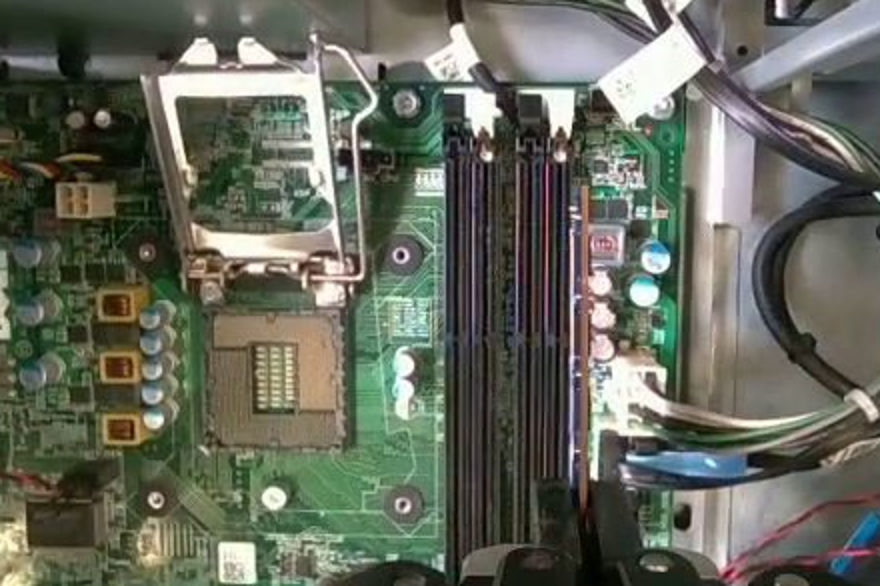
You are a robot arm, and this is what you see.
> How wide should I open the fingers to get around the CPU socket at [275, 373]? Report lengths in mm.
39 mm
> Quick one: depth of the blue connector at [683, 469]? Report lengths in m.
0.215 m
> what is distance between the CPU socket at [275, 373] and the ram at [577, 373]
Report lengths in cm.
8.8 cm
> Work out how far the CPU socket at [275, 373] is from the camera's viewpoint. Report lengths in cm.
23.1 cm
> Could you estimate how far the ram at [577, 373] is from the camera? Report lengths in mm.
218 mm
